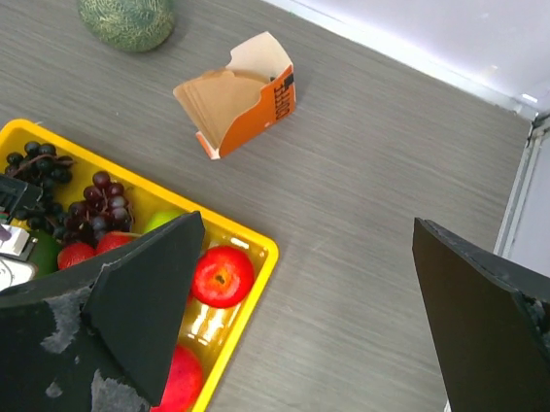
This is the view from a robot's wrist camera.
[request] With respect to the orange pack, does a rightward slide of the gripper in the camera image move it away from it or toward it?
[reply] away from it
[request] Would nudging the orange pack a little to the right in the camera's view make the gap between the orange pack and the gripper smaller or larger?
[reply] smaller
